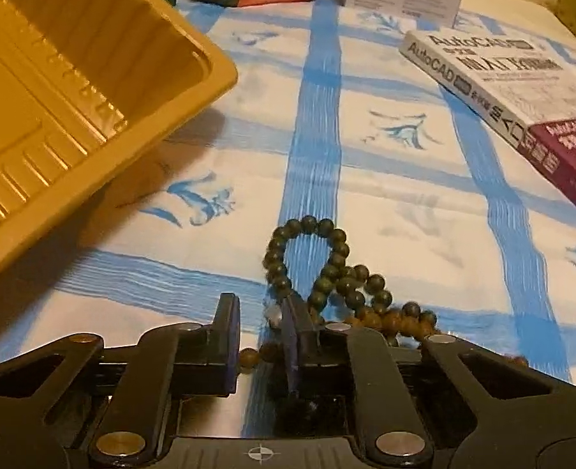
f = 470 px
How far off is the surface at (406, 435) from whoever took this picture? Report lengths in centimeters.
Around 6.2 centimeters.
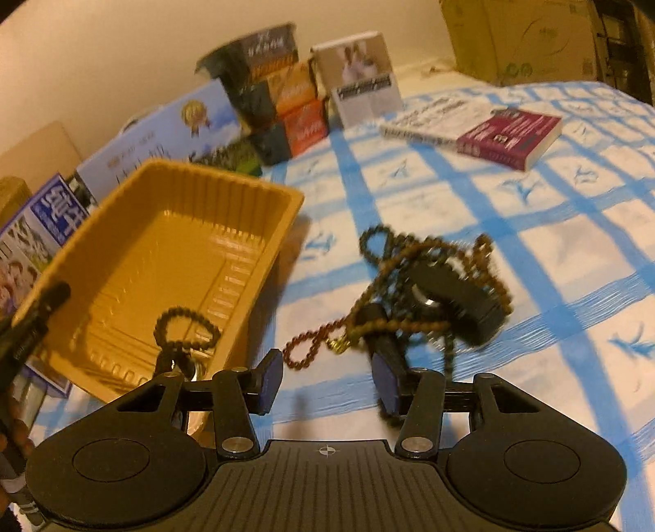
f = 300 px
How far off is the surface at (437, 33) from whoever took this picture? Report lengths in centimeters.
Around 81.3 centimeters.
